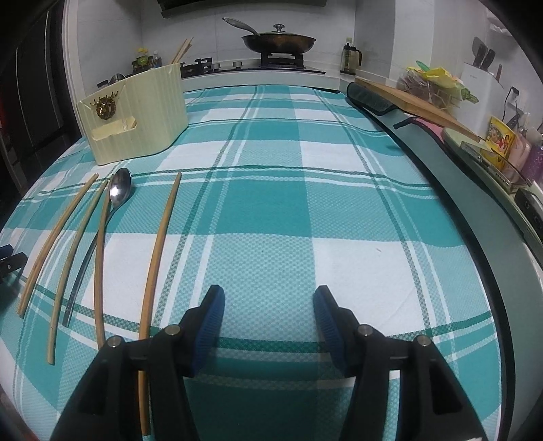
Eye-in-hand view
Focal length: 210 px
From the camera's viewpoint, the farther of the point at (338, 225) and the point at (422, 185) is the point at (422, 185).
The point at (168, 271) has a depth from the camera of 13.4 cm.
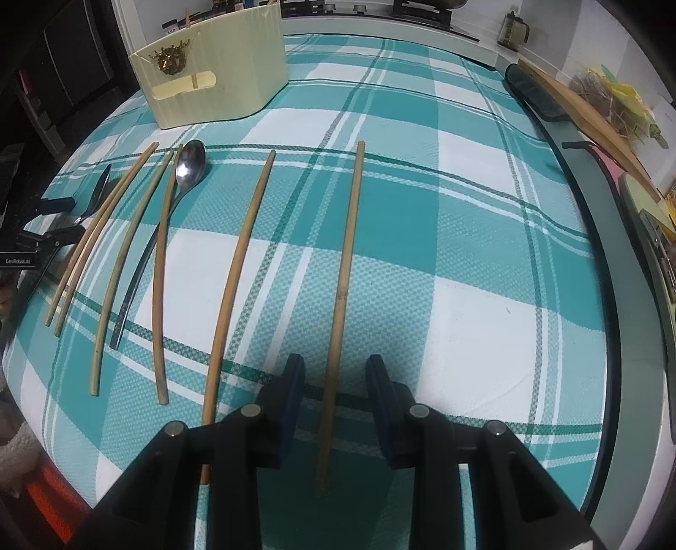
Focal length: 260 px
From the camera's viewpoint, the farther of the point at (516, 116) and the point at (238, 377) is the point at (516, 116).
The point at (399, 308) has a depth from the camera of 13.7 cm.
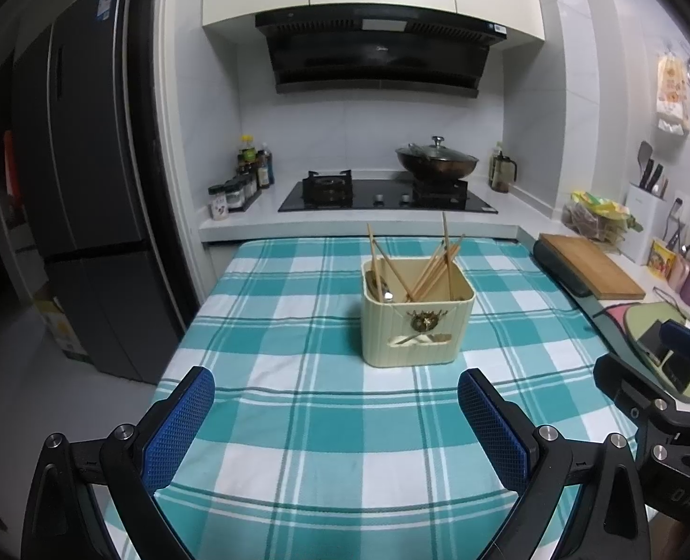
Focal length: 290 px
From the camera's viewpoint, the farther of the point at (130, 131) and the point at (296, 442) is the point at (130, 131).
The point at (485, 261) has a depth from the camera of 72.3 cm.
